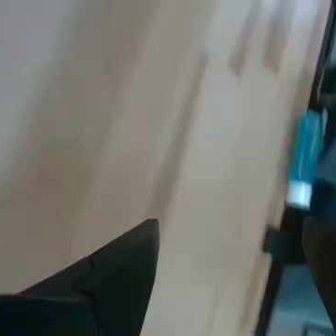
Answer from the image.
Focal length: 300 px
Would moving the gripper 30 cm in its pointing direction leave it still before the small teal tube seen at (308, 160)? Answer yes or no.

no

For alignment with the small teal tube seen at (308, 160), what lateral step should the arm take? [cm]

right 9.1 cm

